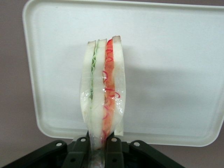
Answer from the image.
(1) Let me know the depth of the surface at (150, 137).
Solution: 29.7 cm
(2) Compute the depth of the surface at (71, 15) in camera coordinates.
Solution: 22.8 cm
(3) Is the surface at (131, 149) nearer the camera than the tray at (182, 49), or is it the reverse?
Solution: the surface at (131, 149)
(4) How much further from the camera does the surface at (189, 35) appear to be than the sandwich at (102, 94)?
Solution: 8.8 cm
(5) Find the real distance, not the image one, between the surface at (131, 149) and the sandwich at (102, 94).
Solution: 6.0 cm
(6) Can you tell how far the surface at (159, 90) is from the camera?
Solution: 26.3 cm
